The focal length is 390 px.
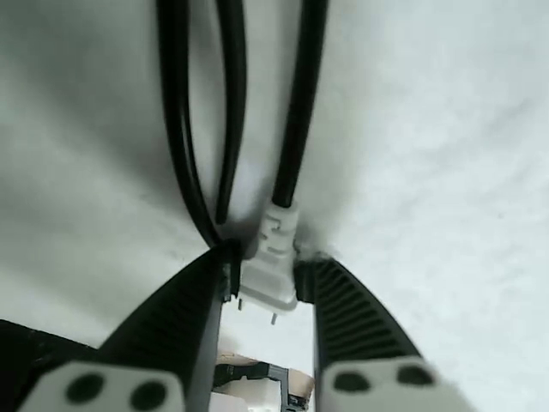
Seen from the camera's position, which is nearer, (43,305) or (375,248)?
(375,248)

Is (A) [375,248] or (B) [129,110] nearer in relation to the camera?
(B) [129,110]

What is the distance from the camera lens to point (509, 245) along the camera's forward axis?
10.4 centimetres

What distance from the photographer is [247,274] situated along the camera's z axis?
0.123 metres

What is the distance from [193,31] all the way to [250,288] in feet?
0.268

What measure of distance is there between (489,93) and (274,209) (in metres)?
0.054

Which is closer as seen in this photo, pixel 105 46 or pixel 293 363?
pixel 105 46

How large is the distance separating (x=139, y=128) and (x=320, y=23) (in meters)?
0.047

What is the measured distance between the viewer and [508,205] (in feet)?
0.305

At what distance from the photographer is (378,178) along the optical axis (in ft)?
0.300

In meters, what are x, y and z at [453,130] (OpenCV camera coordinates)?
(0.037, -0.014, 0.079)

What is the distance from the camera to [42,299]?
17.2 centimetres

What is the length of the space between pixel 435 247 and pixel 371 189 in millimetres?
30

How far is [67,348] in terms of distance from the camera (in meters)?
0.207

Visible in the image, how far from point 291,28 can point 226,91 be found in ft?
0.058

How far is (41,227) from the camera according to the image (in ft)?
0.416

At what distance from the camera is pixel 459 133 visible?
0.260 feet

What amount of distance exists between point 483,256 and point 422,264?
16mm

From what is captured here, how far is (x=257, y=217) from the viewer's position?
0.110 meters

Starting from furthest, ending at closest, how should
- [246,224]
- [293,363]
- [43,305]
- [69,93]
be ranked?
[293,363]
[43,305]
[246,224]
[69,93]

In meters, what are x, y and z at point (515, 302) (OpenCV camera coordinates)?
(0.079, 0.033, 0.126)

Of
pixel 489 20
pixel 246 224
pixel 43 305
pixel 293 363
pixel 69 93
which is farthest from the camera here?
pixel 293 363

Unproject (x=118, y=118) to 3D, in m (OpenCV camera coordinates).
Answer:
(-0.034, -0.019, 0.088)
